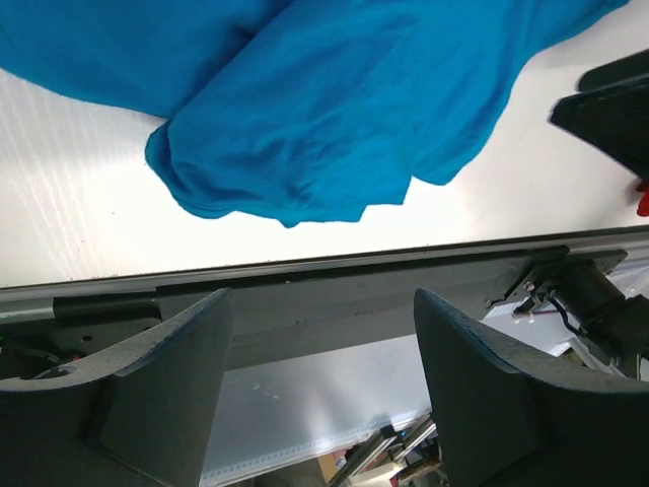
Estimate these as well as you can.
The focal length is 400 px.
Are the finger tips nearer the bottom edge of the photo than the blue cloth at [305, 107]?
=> Yes.
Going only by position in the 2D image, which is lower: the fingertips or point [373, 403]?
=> In the 2D image, point [373, 403] appears lower than the fingertips.
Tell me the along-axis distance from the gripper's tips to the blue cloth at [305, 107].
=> 10.9 centimeters more.
